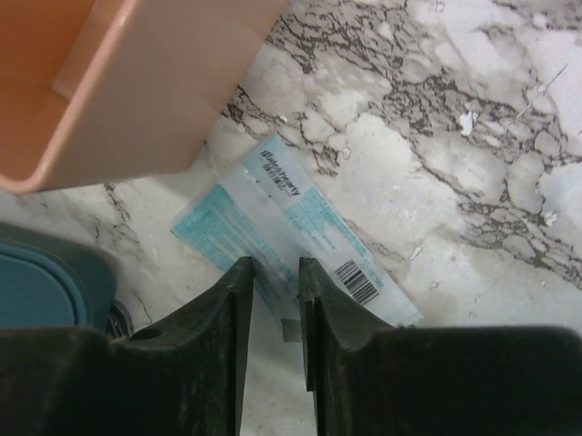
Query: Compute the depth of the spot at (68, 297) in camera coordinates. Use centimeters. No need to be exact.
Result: 12 centimetres
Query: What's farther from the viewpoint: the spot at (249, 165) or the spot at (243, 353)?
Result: the spot at (249, 165)
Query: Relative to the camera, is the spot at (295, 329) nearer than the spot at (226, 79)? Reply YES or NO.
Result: NO
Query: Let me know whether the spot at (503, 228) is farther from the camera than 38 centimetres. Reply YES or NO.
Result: NO
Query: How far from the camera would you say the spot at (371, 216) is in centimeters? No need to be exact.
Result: 15 centimetres
